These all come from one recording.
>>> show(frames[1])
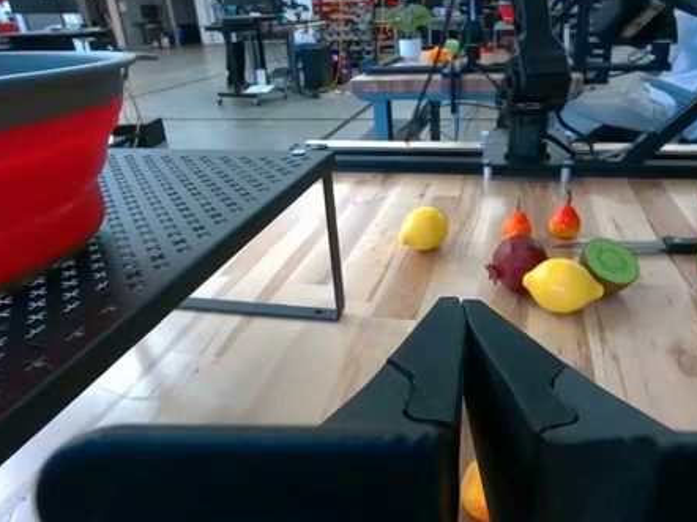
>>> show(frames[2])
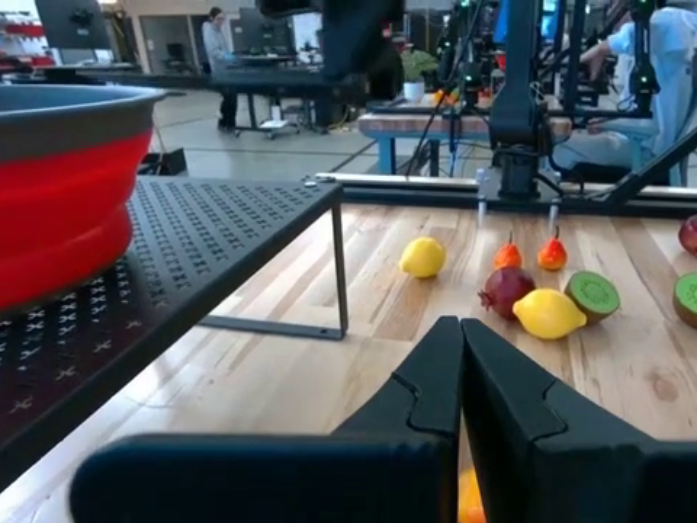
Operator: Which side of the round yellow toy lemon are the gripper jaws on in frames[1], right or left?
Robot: left
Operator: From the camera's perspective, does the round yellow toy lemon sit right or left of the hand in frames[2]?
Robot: right
